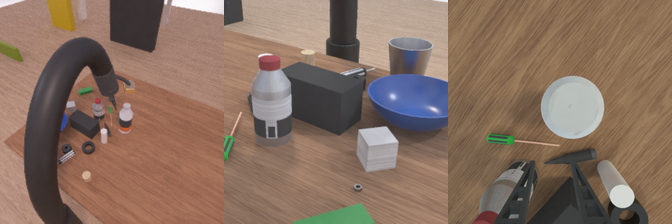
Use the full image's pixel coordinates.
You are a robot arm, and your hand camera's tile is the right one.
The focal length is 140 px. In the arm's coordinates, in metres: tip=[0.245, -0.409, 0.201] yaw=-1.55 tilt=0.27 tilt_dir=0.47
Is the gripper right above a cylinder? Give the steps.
Cylinder: pixel (615, 184)
Where the gripper would land: (562, 131)
Offset right in the image ~ 0.069 m
Offset up in the image ~ -0.050 m
Image right, in the arm's axes = (cos(yaw), sin(yaw)) = (cos(-1.55), sin(-1.55)) = (0.021, -1.000)
Image up, in the arm's axes = (-sin(yaw), cos(yaw)) = (1.000, 0.021)
Move = offset right * image right + offset up * image up = 0.069 * (0.021, -1.000) + (-0.050) * (1.000, 0.021) = (-0.049, -0.070) m
Goal = tip + move = (0.245, -0.409) + (-0.049, -0.070) = (0.196, -0.479) m
Length of the move = sqrt((-0.049)**2 + (-0.070)**2) = 0.085 m
Lined up (within 0.02 m)? 0.085 >= 0.02, so no
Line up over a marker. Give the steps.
Marker: pixel (575, 156)
Where the gripper would land: (562, 131)
Offset right in the image ~ 0.023 m
Offset up in the image ~ -0.038 m
Image right, in the arm's axes = (cos(yaw), sin(yaw)) = (cos(-1.55), sin(-1.55)) = (0.021, -1.000)
Image up, in the arm's axes = (-sin(yaw), cos(yaw)) = (1.000, 0.021)
Move = offset right * image right + offset up * image up = 0.023 * (0.021, -1.000) + (-0.038) * (1.000, 0.021) = (-0.038, -0.024) m
Goal = tip + move = (0.245, -0.409) + (-0.038, -0.024) = (0.207, -0.433) m
Length of the move = sqrt((-0.038)**2 + (-0.024)**2) = 0.045 m
Already lined up (within 0.02 m)? 0.045 >= 0.02, so no
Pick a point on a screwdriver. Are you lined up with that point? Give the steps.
Screwdriver: pixel (511, 140)
Where the gripper would land: (562, 131)
Offset right in the image ~ -0.088 m
Offset up in the image ~ -0.014 m
Image right, in the arm's axes = (cos(yaw), sin(yaw)) = (cos(-1.55), sin(-1.55)) = (0.021, -1.000)
Image up, in the arm's axes = (-sin(yaw), cos(yaw)) = (1.000, 0.021)
Move = offset right * image right + offset up * image up = -0.088 * (0.021, -1.000) + (-0.014) * (1.000, 0.021) = (-0.016, 0.088) m
Goal = tip + move = (0.245, -0.409) + (-0.016, 0.088) = (0.229, -0.321) m
Length of the move = sqrt((-0.016)**2 + 0.088**2) = 0.089 m
Lined up (within 0.02 m)? 0.089 >= 0.02, so no
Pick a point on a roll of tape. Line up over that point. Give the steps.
Roll of tape: pixel (635, 218)
Where the gripper would land: (562, 131)
Offset right in the image ~ 0.125 m
Offset up in the image ~ -0.143 m
Image right, in the arm's axes = (cos(yaw), sin(yaw)) = (cos(-1.55), sin(-1.55)) = (0.021, -1.000)
Image up, in the arm's axes = (-sin(yaw), cos(yaw)) = (1.000, 0.021)
Move = offset right * image right + offset up * image up = 0.125 * (0.021, -1.000) + (-0.143) * (1.000, 0.021) = (-0.140, -0.128) m
Goal = tip + move = (0.245, -0.409) + (-0.140, -0.128) = (0.105, -0.537) m
Length of the move = sqrt((-0.140)**2 + (-0.128)**2) = 0.190 m
Already lined up (within 0.02 m)? 0.190 >= 0.02, so no
